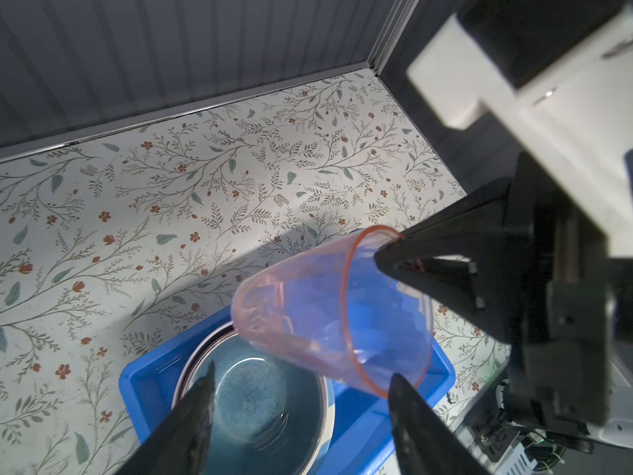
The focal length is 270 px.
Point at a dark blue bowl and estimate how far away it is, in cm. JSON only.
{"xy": [273, 424], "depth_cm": 30.3}
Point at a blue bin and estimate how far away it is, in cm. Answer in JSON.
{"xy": [360, 449], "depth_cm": 34.0}
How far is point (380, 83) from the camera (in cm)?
72.3
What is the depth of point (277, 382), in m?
0.32
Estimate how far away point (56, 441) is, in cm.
32.4
